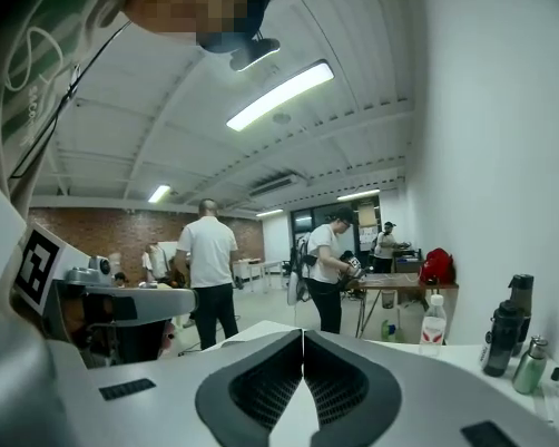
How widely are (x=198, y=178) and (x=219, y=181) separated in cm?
62.5

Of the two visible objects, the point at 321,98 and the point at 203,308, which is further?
the point at 321,98

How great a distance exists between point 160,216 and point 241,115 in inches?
159.92

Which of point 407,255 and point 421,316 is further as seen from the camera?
point 407,255

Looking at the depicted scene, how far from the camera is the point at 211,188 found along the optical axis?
4.12m

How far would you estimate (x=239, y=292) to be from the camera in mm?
4436

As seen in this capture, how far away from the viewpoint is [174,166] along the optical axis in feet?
10.52

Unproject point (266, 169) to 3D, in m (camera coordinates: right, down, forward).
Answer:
(-0.306, -1.235, 3.887)

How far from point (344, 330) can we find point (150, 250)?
4412 mm

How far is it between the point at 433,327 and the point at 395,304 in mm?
2728

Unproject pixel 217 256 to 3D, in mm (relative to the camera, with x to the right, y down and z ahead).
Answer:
(-494, 255, 1296)

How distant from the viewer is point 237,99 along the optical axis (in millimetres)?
1886

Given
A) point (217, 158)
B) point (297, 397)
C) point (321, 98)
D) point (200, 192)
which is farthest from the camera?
point (200, 192)

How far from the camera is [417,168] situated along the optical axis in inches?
88.92

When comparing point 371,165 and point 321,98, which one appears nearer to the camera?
point 321,98

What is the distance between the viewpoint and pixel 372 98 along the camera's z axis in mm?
1768

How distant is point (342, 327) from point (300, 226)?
12.175 ft

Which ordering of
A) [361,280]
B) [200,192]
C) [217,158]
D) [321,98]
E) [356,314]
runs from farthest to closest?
[200,192]
[217,158]
[356,314]
[321,98]
[361,280]

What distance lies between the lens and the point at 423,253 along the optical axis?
87.47 inches

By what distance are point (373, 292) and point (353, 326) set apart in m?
1.53

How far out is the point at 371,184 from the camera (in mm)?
4612

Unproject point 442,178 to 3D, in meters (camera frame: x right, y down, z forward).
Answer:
(1.539, -0.501, 1.179)

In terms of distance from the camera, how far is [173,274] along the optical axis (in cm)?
363.9
